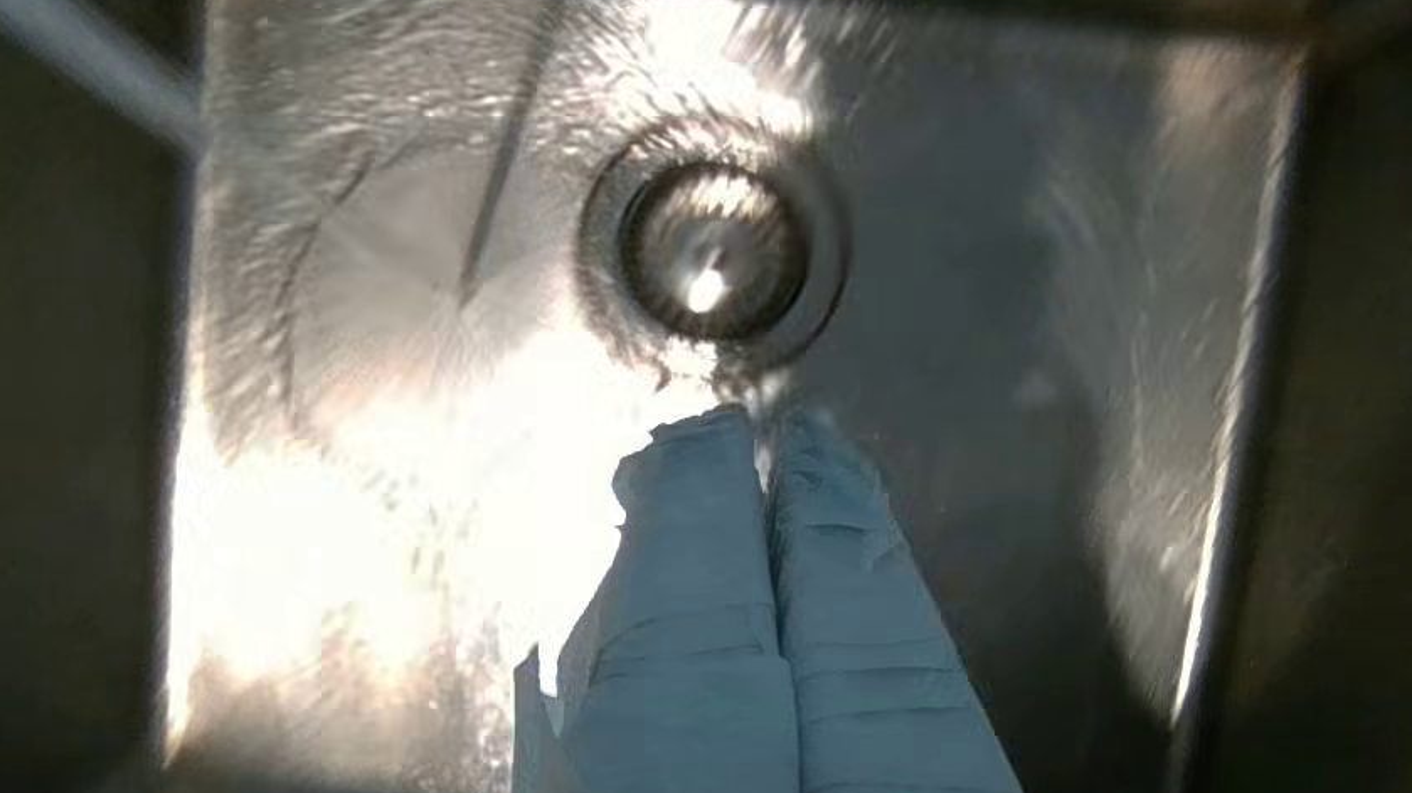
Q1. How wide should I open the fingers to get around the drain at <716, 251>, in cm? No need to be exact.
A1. 12 centimeters.

